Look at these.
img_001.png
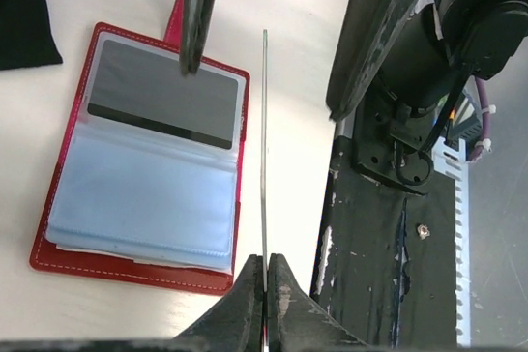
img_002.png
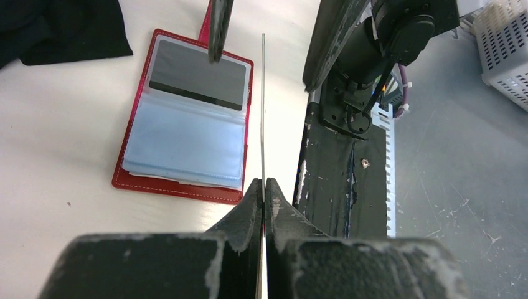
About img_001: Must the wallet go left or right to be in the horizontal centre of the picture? right
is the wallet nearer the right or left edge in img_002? left
